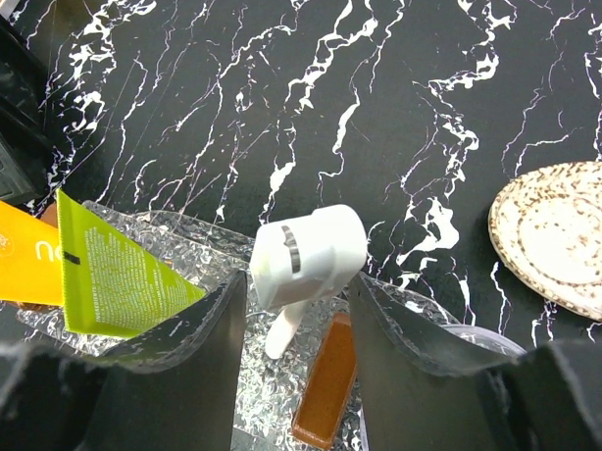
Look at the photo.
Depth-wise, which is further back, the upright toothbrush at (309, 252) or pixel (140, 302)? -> pixel (140, 302)
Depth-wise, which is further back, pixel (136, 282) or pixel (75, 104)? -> pixel (75, 104)
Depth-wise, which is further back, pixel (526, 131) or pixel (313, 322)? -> pixel (526, 131)
